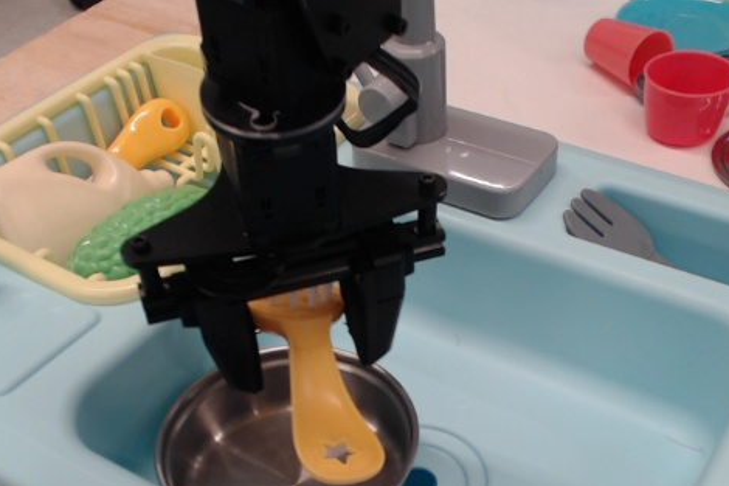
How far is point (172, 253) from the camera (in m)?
0.28
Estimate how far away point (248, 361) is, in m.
0.31
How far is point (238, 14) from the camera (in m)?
0.23
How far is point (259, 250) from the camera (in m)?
0.28
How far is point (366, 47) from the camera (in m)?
0.25
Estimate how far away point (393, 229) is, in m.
0.30
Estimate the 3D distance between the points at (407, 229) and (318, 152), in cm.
5.8
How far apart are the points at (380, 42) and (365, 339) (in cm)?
11.3
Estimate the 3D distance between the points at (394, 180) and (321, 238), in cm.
3.4
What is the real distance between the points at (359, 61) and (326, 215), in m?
0.05
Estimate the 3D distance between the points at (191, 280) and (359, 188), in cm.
6.0
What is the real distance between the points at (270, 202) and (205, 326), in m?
0.05
